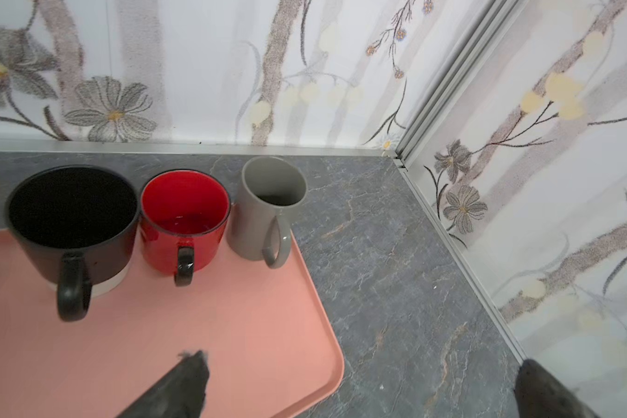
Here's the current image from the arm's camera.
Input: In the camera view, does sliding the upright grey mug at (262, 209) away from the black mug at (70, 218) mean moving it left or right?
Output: right
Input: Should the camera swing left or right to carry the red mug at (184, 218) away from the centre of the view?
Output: right
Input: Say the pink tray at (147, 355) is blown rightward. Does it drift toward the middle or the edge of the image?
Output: the middle
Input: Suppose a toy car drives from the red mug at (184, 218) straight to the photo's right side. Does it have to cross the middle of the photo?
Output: yes
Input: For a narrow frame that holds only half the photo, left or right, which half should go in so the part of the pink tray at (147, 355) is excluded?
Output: right
